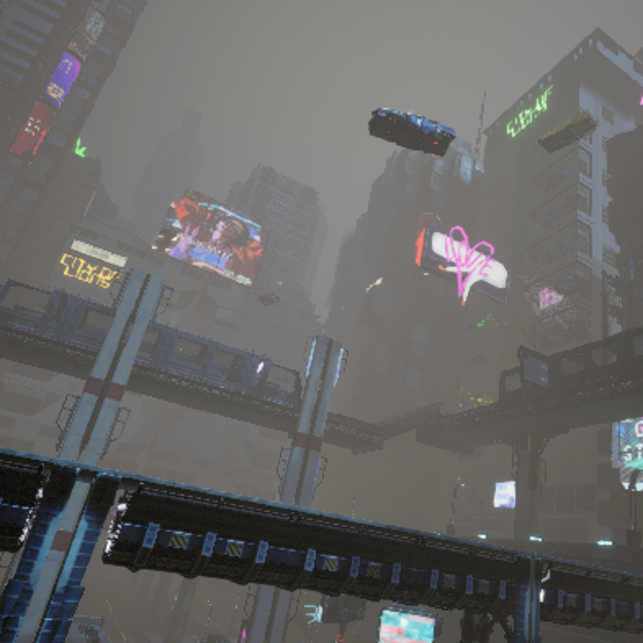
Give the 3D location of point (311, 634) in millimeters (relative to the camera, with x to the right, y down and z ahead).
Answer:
(-709, 32717, 53946)

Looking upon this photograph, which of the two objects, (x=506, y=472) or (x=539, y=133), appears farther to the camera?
(x=539, y=133)

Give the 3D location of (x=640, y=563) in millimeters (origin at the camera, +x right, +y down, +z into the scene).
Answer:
(17844, 13544, 26330)

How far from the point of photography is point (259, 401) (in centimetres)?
4038

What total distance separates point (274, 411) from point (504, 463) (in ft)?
105

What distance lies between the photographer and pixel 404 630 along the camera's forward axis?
877 inches

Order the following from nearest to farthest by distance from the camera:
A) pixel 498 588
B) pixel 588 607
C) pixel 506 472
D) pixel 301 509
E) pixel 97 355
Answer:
pixel 301 509 < pixel 498 588 < pixel 588 607 < pixel 97 355 < pixel 506 472

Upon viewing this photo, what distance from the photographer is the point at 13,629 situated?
36.9 ft

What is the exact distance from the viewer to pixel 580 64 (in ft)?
236

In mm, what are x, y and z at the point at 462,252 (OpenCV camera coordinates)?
(19081, -9066, 68084)

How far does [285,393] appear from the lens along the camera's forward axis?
4125cm

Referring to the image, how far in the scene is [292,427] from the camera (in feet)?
142

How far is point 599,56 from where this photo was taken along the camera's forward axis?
69.8m

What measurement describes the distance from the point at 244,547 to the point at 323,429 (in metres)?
27.0

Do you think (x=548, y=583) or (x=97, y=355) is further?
(x=97, y=355)

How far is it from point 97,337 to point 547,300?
4964 centimetres

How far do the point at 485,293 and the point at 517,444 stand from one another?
99.3 ft

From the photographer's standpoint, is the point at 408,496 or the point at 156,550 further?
the point at 408,496

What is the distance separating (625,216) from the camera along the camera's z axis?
158 feet

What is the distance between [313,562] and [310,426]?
26.2 metres

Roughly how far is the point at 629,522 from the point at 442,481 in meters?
38.3

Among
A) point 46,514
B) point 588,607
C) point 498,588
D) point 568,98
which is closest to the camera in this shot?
point 46,514

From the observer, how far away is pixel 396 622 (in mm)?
22447
